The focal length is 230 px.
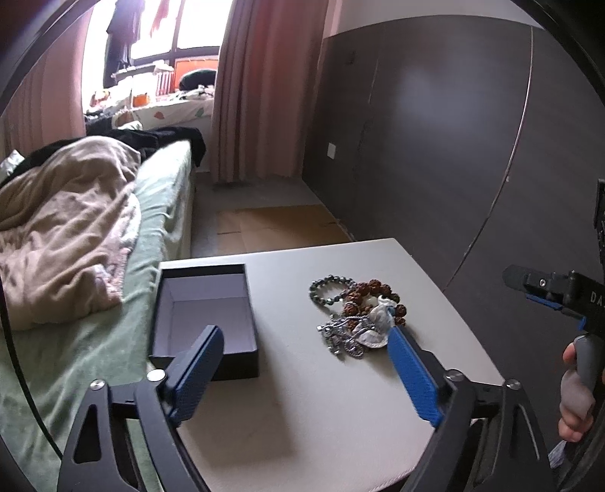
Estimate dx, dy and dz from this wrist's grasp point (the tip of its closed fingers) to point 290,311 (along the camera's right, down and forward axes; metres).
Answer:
(-0.017, 0.027, 0.162)

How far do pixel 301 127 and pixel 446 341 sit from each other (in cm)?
156.6

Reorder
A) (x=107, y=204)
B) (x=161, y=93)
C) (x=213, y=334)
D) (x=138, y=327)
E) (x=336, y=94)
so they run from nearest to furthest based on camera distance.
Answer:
(x=213, y=334) → (x=138, y=327) → (x=107, y=204) → (x=336, y=94) → (x=161, y=93)

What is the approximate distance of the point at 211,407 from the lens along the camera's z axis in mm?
182

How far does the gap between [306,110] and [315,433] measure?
1.675 meters

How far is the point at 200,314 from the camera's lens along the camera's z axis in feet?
0.856

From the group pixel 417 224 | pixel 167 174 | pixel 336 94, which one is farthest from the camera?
pixel 336 94

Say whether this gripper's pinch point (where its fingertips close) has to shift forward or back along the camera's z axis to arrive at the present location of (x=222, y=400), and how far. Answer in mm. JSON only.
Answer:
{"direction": "forward", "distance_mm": 60}

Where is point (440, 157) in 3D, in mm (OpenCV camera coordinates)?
(456, -354, 623)

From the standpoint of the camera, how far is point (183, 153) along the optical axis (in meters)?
0.801

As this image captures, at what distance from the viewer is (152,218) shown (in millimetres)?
425

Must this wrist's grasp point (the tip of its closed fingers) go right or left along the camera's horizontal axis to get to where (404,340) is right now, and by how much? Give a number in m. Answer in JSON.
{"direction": "right", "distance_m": 0.044}

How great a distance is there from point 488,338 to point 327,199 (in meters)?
1.185

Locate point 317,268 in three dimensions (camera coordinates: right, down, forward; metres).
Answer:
(0.021, 0.008, 0.359)

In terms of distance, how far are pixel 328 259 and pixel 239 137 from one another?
1.329 m

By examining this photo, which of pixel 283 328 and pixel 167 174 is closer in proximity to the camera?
pixel 283 328

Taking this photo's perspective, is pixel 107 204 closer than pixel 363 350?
No

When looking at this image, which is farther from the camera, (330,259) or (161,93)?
(161,93)

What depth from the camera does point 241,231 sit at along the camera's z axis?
1.162 m

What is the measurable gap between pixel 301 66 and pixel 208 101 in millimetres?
643

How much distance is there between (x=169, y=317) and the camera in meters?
0.239

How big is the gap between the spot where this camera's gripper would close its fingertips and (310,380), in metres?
0.129

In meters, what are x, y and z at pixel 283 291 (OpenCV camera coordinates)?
(-0.029, 0.039, 0.316)

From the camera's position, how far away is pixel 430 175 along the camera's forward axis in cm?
68.3

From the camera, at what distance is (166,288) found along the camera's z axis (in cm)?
24.1

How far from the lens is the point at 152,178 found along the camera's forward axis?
1.870 feet

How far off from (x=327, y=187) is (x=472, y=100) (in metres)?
1.033
